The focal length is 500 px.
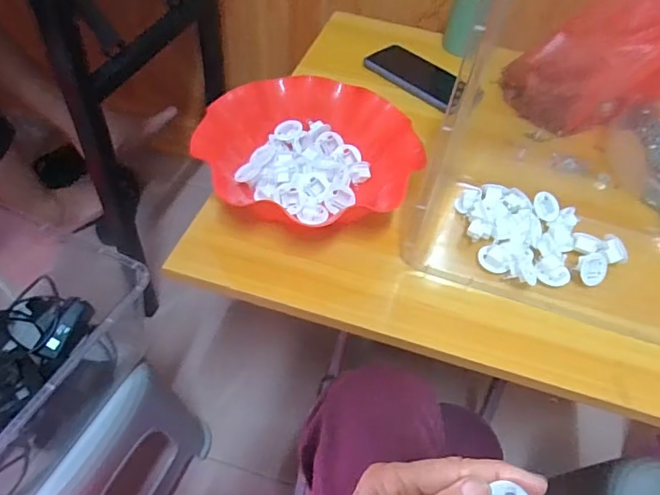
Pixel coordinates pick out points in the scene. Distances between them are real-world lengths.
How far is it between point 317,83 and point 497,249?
279mm

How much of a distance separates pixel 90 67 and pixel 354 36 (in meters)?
0.374

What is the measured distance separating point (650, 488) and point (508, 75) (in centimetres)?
55.3

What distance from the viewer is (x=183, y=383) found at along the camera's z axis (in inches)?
36.75

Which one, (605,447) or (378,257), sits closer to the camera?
(378,257)

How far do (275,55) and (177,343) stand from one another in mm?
613

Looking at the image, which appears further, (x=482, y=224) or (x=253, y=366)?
(x=253, y=366)

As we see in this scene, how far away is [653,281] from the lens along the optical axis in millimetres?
512

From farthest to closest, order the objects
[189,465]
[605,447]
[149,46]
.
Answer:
[605,447], [189,465], [149,46]

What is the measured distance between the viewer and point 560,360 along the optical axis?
44.9cm

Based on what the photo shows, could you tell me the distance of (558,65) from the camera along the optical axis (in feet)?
2.110

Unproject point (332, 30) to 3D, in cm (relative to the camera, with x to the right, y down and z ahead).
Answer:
(0.4, -33.4, 76.4)

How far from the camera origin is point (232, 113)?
0.540 metres

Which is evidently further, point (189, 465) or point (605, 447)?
point (605, 447)

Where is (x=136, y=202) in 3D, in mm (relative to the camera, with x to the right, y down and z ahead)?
(-471, -110, 1207)

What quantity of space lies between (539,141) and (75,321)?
2.098 feet

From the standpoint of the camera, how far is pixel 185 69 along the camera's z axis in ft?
3.476

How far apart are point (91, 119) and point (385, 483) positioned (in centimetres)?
59.0

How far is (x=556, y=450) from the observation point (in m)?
0.896

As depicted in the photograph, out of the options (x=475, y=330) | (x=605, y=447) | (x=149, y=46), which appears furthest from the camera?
(x=605, y=447)

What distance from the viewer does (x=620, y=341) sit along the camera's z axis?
462 mm

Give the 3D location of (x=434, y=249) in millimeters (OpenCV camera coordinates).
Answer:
(108, 2, 513)

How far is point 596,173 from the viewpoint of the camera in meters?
0.621
